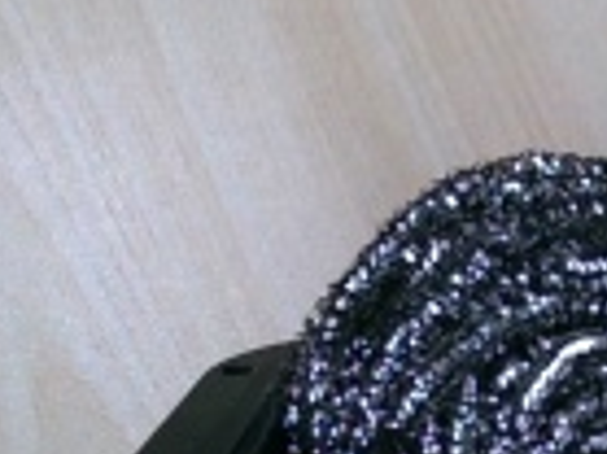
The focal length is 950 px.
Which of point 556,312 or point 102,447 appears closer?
point 556,312

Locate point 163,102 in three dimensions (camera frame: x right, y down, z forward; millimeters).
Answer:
(-22, -20, 167)

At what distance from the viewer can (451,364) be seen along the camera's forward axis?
6.4 centimetres

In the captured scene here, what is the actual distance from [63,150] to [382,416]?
116mm

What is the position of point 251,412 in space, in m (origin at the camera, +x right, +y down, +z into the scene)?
(-0.004, 0.016, 0.082)

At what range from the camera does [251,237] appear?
0.159 meters

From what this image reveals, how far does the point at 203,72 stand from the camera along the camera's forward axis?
167 millimetres

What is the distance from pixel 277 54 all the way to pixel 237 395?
89mm

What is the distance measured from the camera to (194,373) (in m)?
0.157

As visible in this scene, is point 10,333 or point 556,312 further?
point 10,333

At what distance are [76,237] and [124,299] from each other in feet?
0.043

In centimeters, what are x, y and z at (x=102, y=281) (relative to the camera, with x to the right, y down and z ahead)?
(-3.2, 0.9, 16.4)

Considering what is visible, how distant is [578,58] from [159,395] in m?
0.086

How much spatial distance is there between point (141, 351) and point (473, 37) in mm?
74

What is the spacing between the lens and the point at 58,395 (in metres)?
0.162

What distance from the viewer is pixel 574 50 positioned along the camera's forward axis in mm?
151

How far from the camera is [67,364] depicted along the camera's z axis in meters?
0.163

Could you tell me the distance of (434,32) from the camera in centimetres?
15.8

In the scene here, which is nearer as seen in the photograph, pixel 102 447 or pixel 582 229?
pixel 582 229

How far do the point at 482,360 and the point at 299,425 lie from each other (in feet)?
0.051

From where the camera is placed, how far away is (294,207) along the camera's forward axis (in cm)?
15.8
